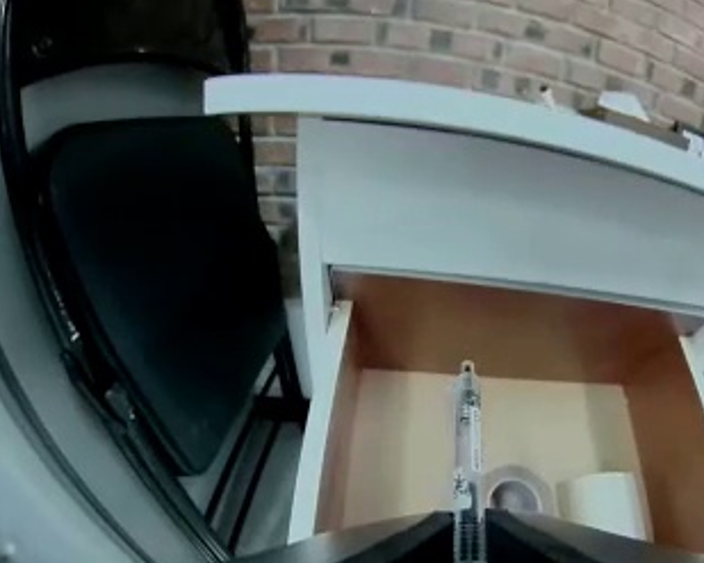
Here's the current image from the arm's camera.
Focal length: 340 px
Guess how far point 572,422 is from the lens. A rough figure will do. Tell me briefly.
Estimated at 25 centimetres.
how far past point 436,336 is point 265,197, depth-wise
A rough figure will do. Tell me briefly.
Roughly 52 centimetres farther from the camera.
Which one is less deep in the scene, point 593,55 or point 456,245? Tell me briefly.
Looks like point 456,245.
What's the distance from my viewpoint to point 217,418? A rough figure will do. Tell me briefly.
Roughly 46 centimetres from the viewpoint.
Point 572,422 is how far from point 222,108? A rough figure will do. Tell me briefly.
Best guess: 34 centimetres.
